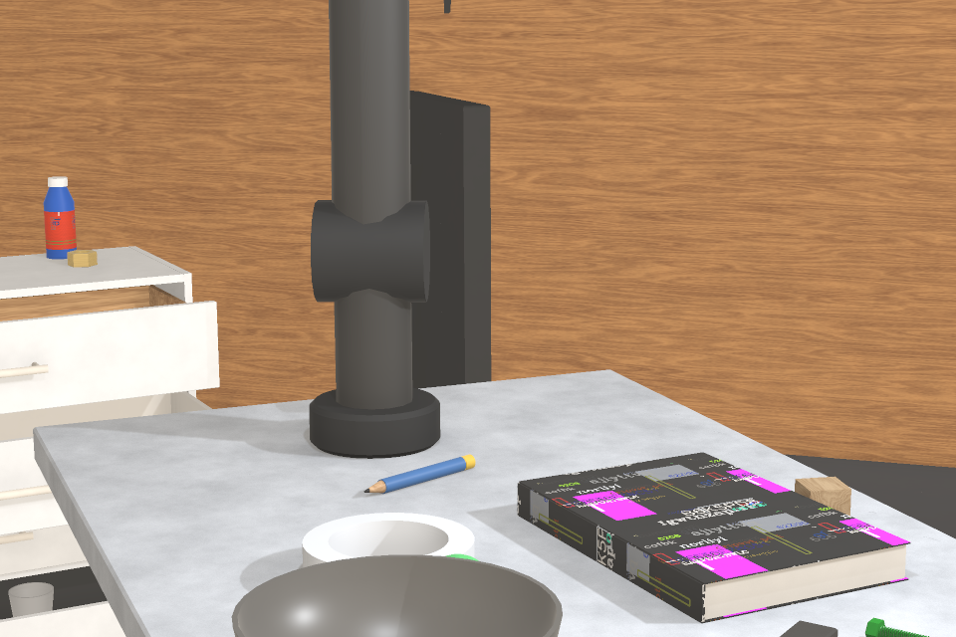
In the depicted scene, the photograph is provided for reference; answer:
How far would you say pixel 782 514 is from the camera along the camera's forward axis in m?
1.131

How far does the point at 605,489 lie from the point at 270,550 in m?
0.233

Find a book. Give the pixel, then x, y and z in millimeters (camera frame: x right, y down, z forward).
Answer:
(711,535), at (147, 137, 1089)

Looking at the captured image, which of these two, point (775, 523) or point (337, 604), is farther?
point (775, 523)

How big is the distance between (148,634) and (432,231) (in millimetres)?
3030

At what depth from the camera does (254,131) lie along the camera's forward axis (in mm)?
4355

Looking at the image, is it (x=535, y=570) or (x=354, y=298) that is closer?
(x=535, y=570)

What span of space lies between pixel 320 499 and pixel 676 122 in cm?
290.2

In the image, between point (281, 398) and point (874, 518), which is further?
point (281, 398)

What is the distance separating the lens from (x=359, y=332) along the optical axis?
1.349 m

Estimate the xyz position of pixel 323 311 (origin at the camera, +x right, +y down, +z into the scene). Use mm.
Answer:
(-394, -19, 4396)

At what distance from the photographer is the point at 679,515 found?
1.130m

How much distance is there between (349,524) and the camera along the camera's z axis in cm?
111.8

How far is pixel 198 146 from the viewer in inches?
173.57

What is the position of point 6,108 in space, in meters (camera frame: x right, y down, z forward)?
(-1.243, -0.553, 4.553)

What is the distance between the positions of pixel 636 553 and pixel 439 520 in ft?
0.447

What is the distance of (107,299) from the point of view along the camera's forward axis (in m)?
2.639

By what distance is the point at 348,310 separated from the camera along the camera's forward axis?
4.431 ft
